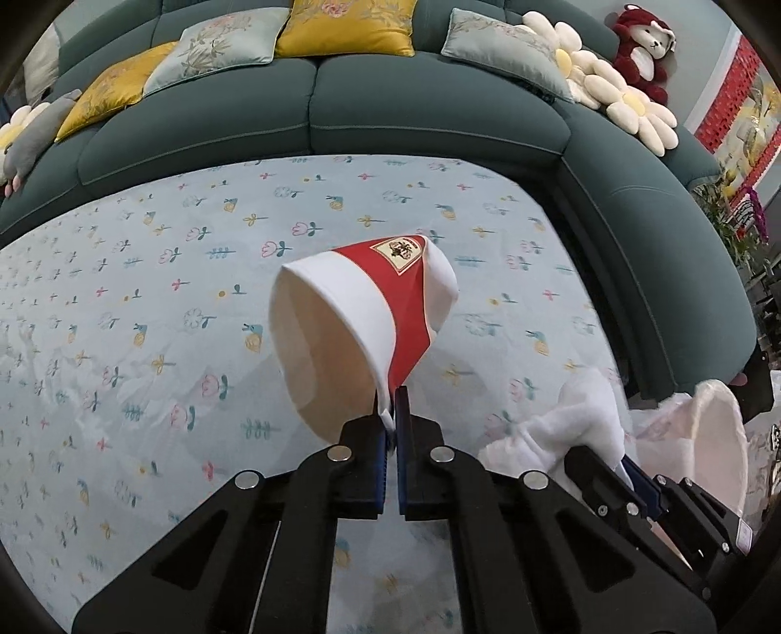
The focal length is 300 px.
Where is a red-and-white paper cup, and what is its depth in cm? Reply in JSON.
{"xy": [361, 322], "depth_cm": 9.1}
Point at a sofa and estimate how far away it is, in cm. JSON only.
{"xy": [390, 111], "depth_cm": 54.8}
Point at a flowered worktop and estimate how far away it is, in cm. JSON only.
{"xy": [146, 302], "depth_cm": 17.2}
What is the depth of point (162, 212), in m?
0.215
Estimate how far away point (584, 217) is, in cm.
63.3
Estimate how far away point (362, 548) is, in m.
0.125
